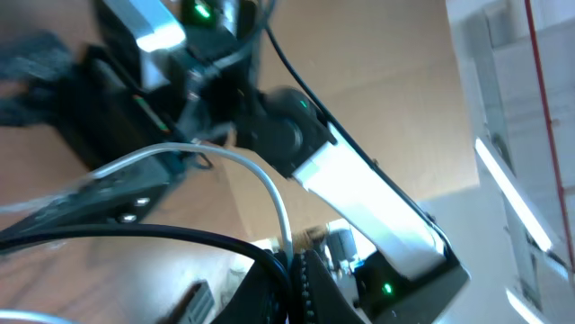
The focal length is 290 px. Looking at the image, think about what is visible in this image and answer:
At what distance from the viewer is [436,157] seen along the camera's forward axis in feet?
2.969

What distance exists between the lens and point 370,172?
0.888ft

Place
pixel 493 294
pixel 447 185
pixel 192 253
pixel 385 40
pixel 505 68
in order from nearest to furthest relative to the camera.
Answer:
pixel 192 253 → pixel 385 40 → pixel 447 185 → pixel 505 68 → pixel 493 294

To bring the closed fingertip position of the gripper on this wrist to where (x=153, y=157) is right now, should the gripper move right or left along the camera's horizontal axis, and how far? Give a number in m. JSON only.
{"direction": "left", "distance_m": 0.076}

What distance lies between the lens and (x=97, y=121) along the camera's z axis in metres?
0.187

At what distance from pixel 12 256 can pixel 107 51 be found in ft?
0.966

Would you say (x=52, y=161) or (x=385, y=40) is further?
(x=385, y=40)

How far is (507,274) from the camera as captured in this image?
4256mm

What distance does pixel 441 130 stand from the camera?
0.888 meters

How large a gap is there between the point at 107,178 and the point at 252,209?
2.845 feet

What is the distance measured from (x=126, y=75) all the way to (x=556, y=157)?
4.515 meters

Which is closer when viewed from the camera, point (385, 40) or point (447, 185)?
point (385, 40)

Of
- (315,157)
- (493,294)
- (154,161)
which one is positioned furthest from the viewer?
(493,294)

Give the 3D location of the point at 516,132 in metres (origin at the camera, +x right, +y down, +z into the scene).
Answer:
(2.828, -0.371, 3.607)

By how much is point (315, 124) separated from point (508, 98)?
4.320 meters

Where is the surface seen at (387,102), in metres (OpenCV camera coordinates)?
(0.296, -0.182, 0.881)

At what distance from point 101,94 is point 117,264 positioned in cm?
36.7

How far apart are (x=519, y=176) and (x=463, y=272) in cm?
444.1

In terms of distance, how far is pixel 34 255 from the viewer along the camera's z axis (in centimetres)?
33.8

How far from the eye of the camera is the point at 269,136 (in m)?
0.242

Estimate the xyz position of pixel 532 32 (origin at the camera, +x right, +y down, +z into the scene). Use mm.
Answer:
(2618, -1397, 3118)

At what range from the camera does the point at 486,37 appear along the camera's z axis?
11.532 feet

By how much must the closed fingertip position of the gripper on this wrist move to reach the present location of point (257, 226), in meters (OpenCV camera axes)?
(-0.111, 0.188, 0.922)

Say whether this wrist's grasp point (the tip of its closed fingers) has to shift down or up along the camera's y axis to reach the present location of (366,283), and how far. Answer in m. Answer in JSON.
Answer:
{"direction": "down", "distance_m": 0.112}

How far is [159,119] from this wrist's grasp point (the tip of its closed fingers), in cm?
13.1

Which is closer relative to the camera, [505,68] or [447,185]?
[447,185]

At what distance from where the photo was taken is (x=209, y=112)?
24.2 cm
